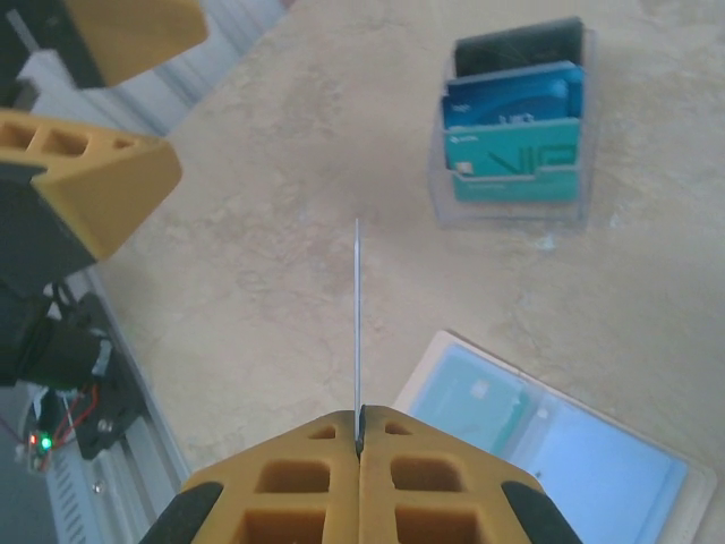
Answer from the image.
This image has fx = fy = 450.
Q: What does the blue credit card located at (542, 101) measure lengthwise? In cm, please. Tell me briefly.
A: Maybe 8.6cm.
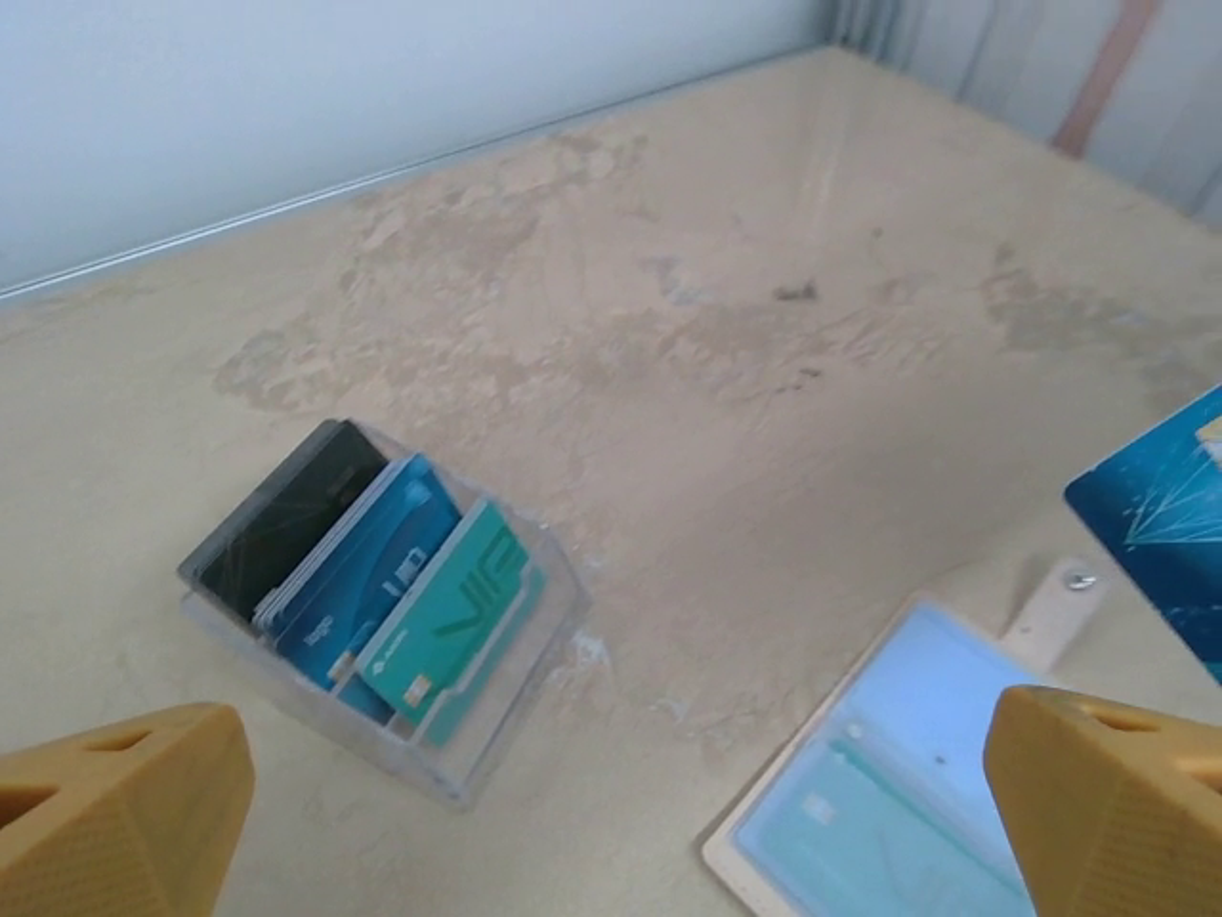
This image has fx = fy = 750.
Q: What does the teal credit card located at (440, 648) measure lengthwise? In cm, please. Tell me briefly.
A: Maybe 8.5cm.
